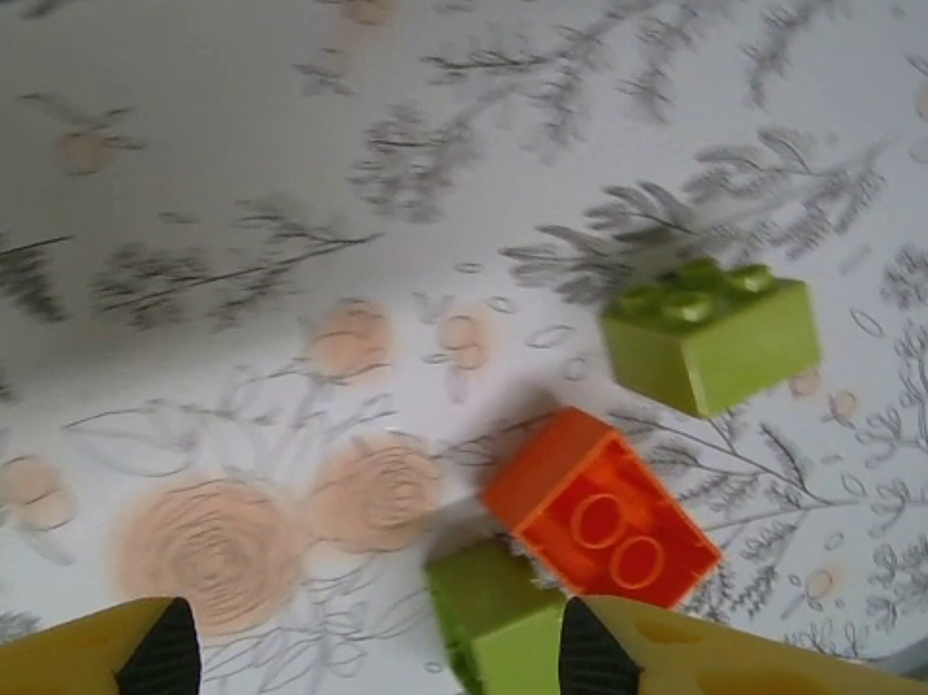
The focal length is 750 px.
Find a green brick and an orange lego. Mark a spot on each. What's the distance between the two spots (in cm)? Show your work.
Green brick: at (701, 337), depth ≈ 15.1 cm
Orange lego: at (578, 499), depth ≈ 16.4 cm
Gap in the image plane ≈ 4.1 cm
Depth gap = 16.4 − 15.1 = 1.3 cm
Straight-line distance = √(gap in the image plane² + depth gap²) = √(4.1² + 1.3²) = 4.3 cm
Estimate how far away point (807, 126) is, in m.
0.184
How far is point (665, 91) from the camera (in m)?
0.172
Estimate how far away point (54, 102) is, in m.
0.140
